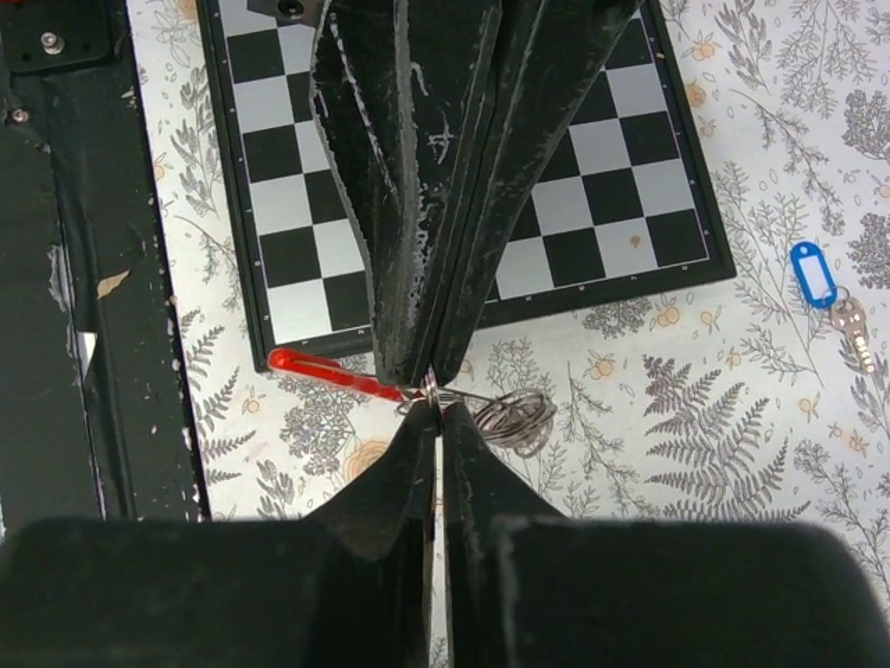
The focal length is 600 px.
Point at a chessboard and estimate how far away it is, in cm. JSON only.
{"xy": [620, 233], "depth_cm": 39.5}
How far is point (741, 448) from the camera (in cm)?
39.9
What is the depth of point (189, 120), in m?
0.414
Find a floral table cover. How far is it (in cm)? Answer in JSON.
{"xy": [857, 96], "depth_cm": 44.0}
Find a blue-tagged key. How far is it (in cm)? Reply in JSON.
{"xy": [808, 260], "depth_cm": 41.7}
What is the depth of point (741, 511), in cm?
39.3
